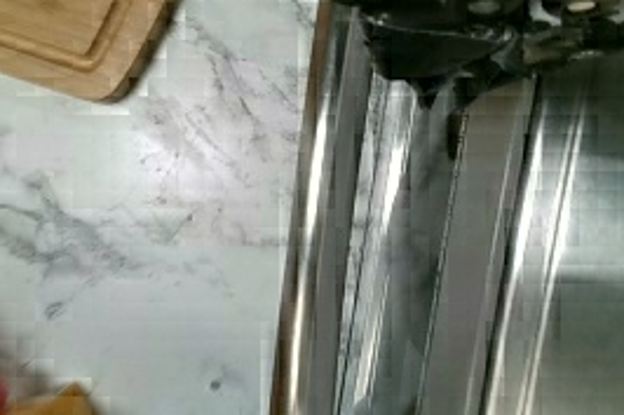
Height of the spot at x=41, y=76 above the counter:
18 mm.
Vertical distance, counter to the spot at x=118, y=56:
19 mm.
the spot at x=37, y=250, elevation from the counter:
0 mm.
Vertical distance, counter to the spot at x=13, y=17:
18 mm.
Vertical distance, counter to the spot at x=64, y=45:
19 mm.
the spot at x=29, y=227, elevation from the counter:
0 mm.
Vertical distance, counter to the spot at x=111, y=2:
19 mm.
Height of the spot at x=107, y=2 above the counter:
19 mm.
